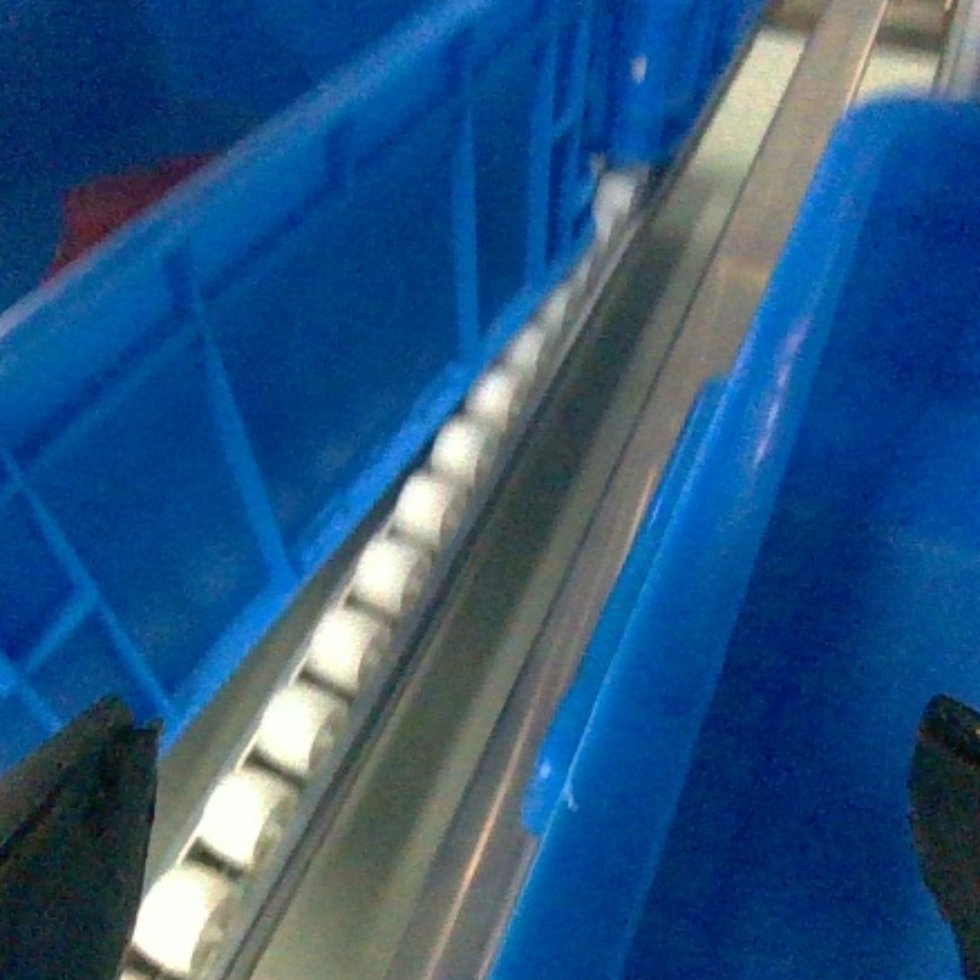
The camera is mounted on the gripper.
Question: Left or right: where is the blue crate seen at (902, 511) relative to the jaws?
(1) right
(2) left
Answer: (1) right

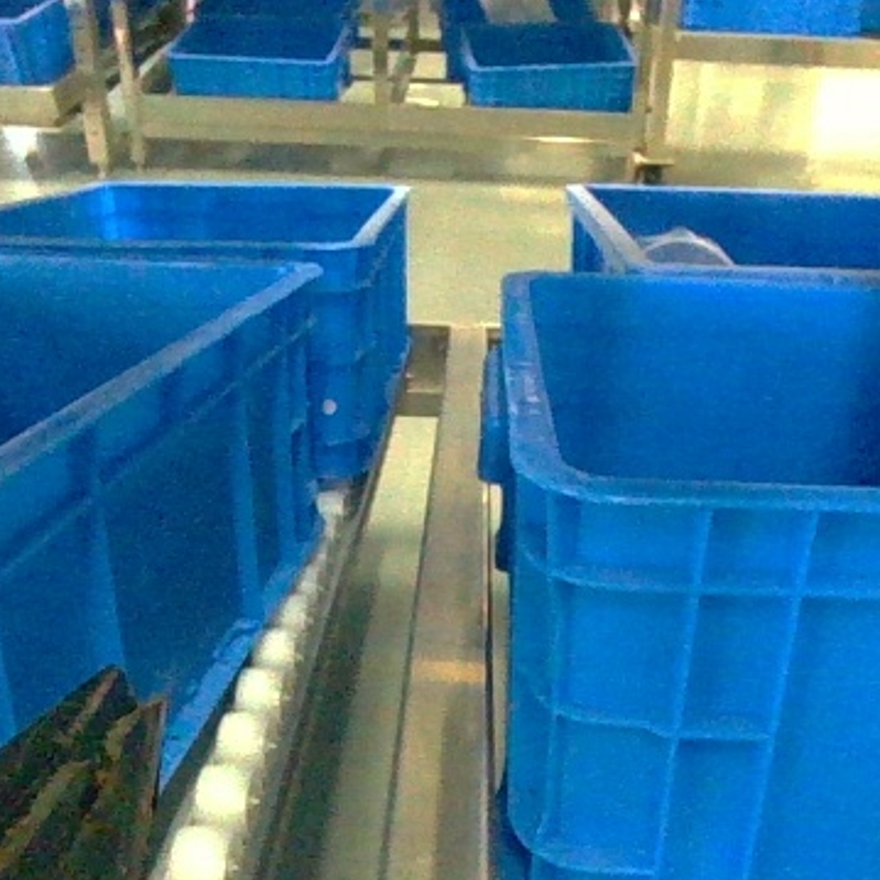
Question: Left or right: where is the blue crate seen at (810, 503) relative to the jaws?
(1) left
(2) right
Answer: (2) right

